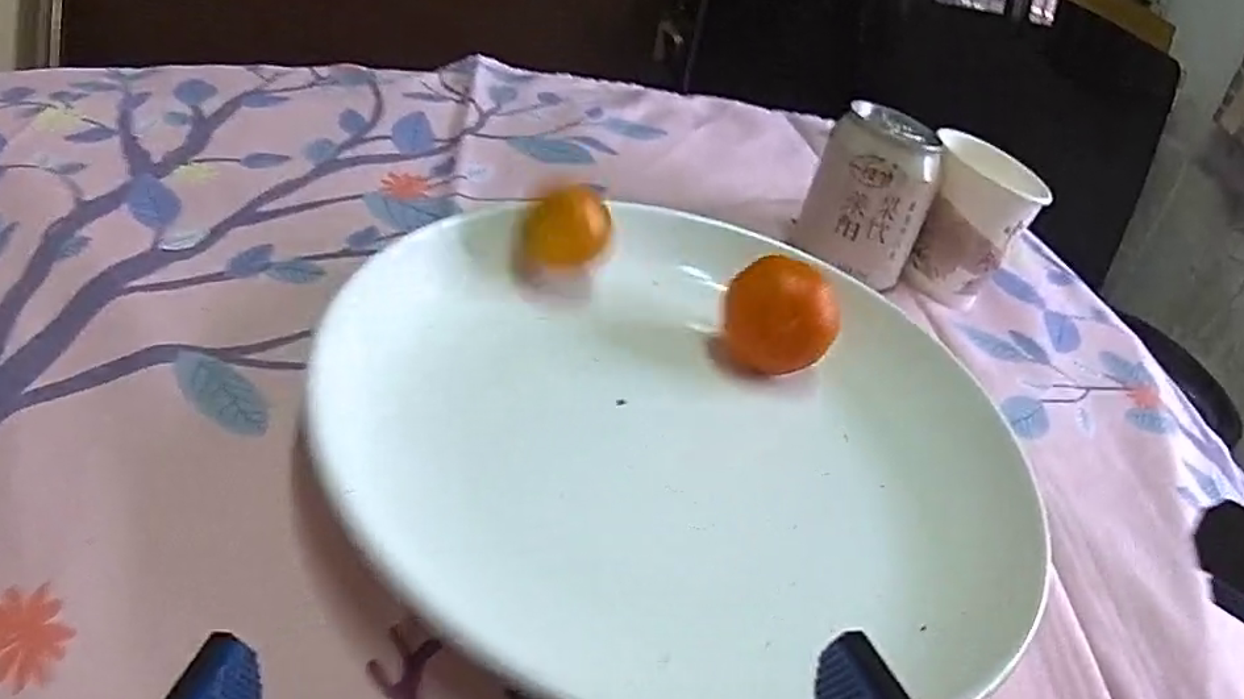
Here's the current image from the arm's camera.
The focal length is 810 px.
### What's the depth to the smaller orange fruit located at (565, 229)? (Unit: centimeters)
Approximately 32.3 cm

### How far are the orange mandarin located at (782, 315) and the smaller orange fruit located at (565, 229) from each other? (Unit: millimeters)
Approximately 94 mm

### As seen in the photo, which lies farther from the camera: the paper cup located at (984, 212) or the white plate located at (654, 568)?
The paper cup

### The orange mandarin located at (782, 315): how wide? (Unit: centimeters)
Approximately 4.8 cm

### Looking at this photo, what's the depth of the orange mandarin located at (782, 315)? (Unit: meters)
Approximately 0.308 m

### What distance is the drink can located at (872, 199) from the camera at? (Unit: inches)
Approximately 14.8 in

